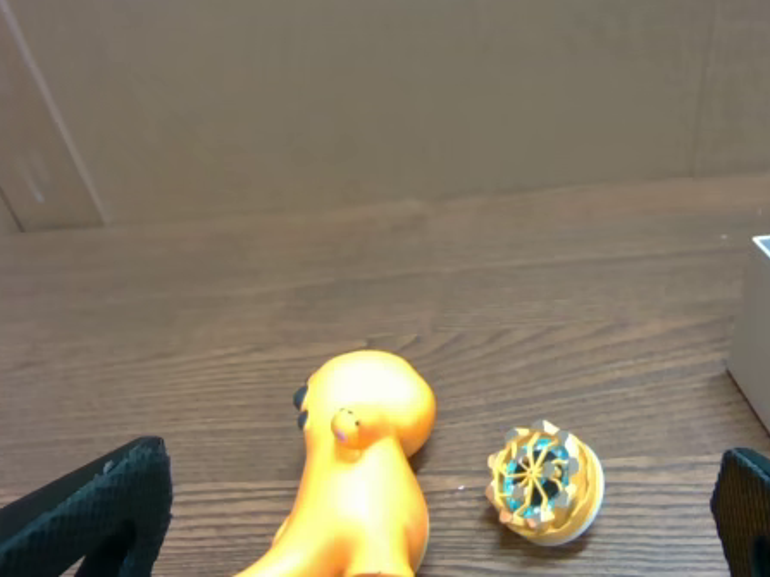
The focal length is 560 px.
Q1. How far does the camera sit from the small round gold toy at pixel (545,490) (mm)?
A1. 246 mm

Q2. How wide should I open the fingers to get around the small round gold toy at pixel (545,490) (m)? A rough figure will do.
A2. 0.05 m

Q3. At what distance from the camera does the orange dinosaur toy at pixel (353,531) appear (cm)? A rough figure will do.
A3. 20 cm

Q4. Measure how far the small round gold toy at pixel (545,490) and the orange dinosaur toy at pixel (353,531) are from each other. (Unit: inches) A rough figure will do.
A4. 3 in

